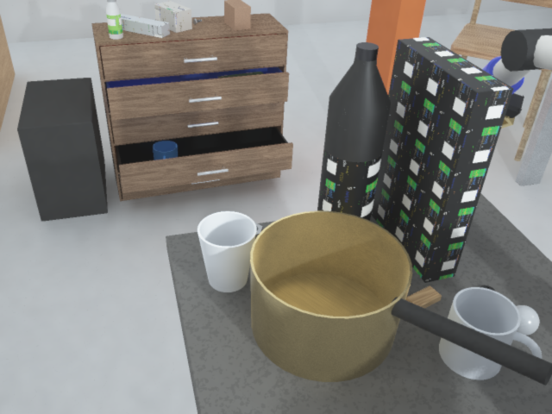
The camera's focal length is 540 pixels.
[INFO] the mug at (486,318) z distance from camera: 709 millimetres.
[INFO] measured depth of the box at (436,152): 731 millimetres.
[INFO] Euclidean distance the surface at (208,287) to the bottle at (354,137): 300 millimetres.
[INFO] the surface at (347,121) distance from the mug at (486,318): 321 millimetres.
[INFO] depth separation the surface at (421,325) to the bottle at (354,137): 169 millimetres.
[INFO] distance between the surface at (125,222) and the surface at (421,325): 1580 millimetres.
